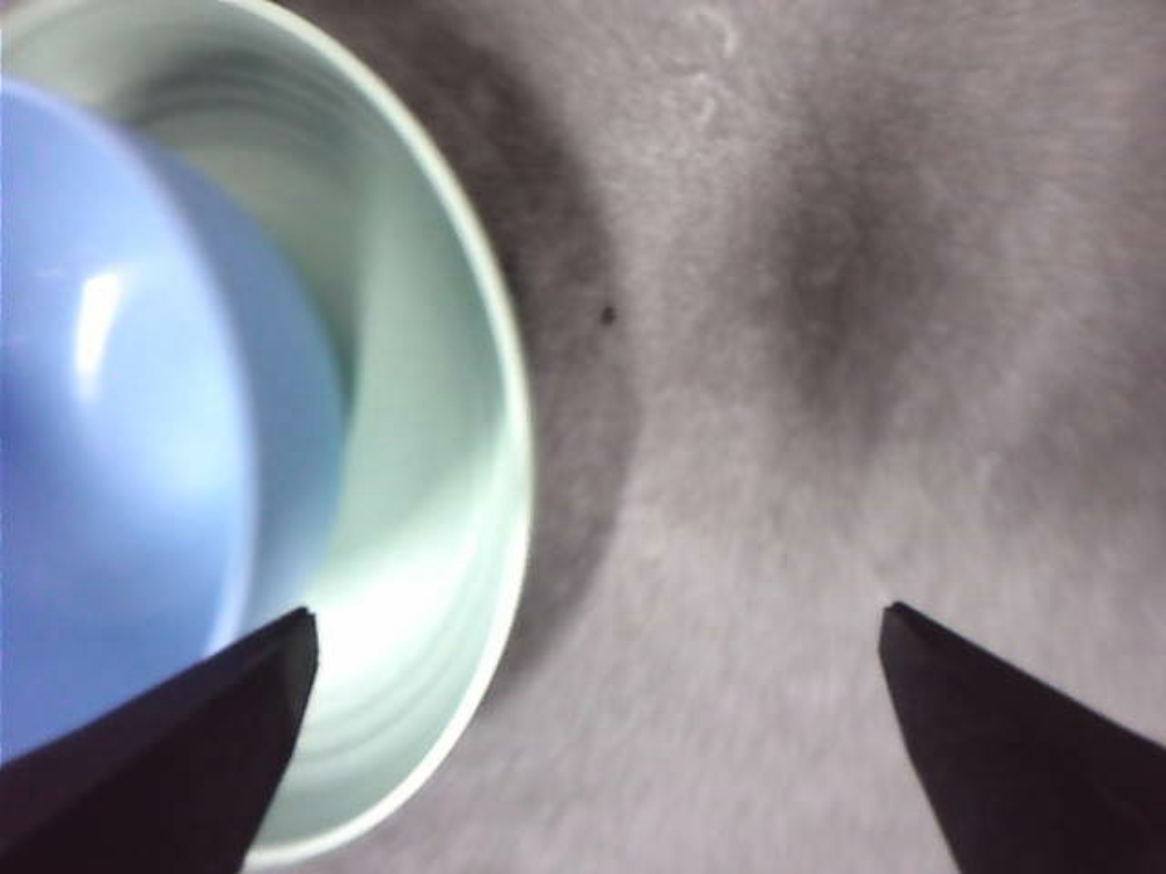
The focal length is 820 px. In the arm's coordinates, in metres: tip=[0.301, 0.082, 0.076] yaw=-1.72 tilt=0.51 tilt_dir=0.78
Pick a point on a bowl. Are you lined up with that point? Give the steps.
Bowl: pixel (172, 405)
Where the gripper would land: (704, 559)
Offset right in the picture ≈ -0.137 m
Offset up in the picture ≈ 0.029 m
Picture right, in the arm's axes = (cos(yaw), sin(yaw)) = (cos(-1.72), sin(-1.72)) = (-0.149, -0.989)
Picture up, in the arm's axes = (-sin(yaw), cos(yaw)) = (0.989, -0.149)
Move = offset right × picture right + offset up × picture up = -0.137 × (-0.149, -0.989) + 0.029 × (0.989, -0.149) = (0.049, 0.131) m
New position = tip + move = (0.301, 0.082) + (0.049, 0.131) = (0.350, 0.213) m
Distance to move = √(0.049² + 0.131²) = 0.140 m
Lined up (within 0.02 m)? 0.140 ≥ 0.02, so no
